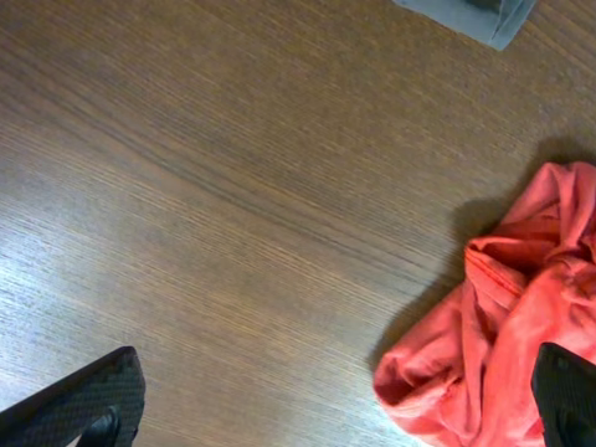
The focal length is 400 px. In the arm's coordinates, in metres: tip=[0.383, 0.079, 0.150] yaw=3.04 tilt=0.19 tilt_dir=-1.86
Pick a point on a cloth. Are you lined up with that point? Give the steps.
Cloth: at (592, 278)
Where the gripper would land: (330, 209)
Error right in the image ≈ 0.151 m
Error up in the image ≈ -0.033 m
Image right, in the arm's axes = (cos(yaw), sin(yaw)) = (cos(3.04), sin(3.04)) = (-0.995, 0.101)
Image up, in the arm's axes = (-sin(yaw), cos(yaw)) = (-0.101, -0.995)
Move = error right × image right + error up × image up = 0.151 × (-0.995, 0.101) + (-0.033) × (-0.101, -0.995) = (-0.147, 0.048) m
Target = tip + move = (0.383, 0.079) + (-0.147, 0.048) = (0.236, 0.127) m
Length of the move = √((-0.147)² + 0.048²) = 0.155 m
Lined up (within 0.02 m)? 0.155 ≥ 0.02, so no
